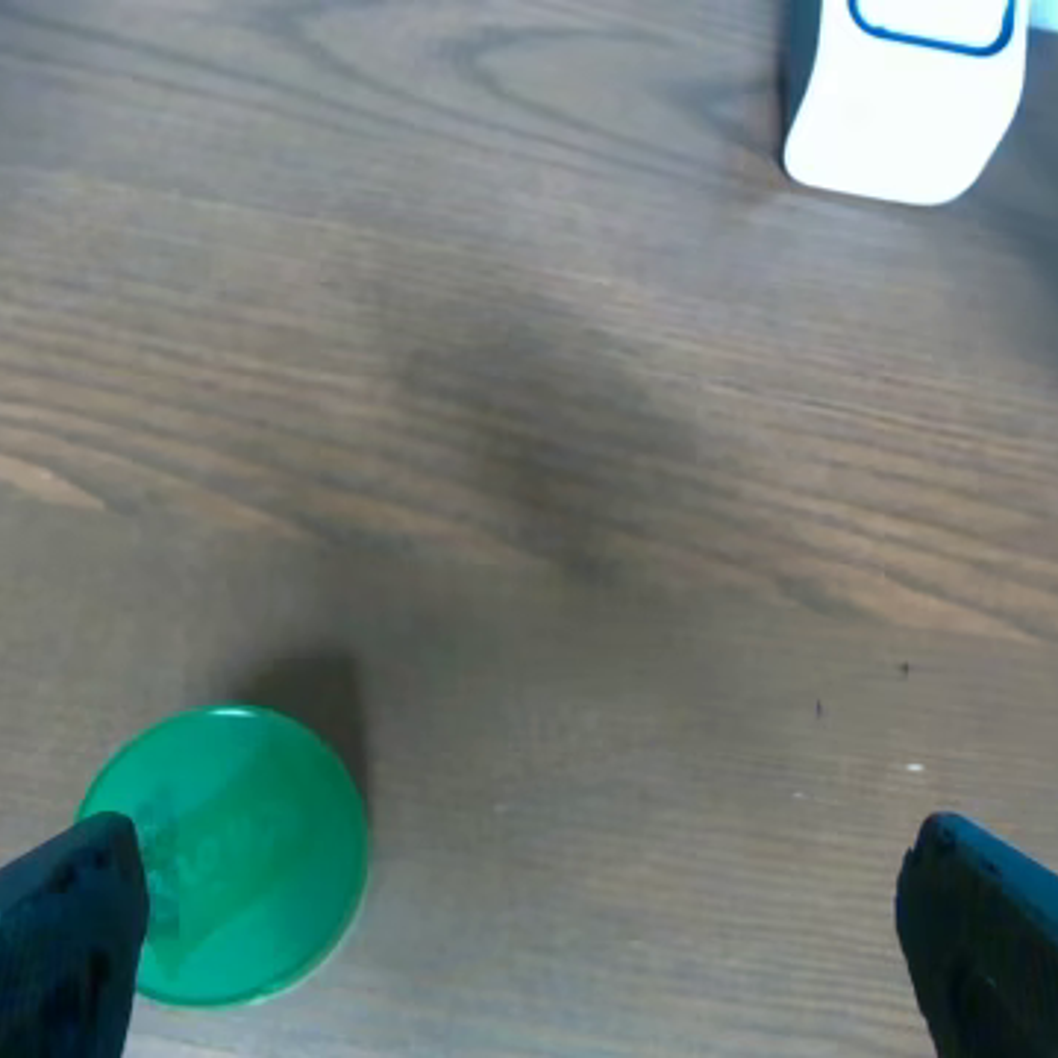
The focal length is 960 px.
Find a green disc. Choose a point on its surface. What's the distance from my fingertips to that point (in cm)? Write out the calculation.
Where the fingertips would meet: at (506, 868), depth ~ 9.5 cm
Green disc: at (230, 789), depth ~ 21.3 cm
Forward = object depth - fingertip depth = 21.3 - 9.5 = 11.8 cm
Right of the fingertips ~ -6.3 cm
Down from the fingertips ~ 2.4 cm
Total distance = sqrt(forward**2 + right**2 + down**2) = sqrt(11.8**2 + (-6.3)**2 + 2.4**2) = 13.6 cm
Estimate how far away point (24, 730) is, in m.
0.292
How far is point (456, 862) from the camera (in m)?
0.295
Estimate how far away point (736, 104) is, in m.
0.445
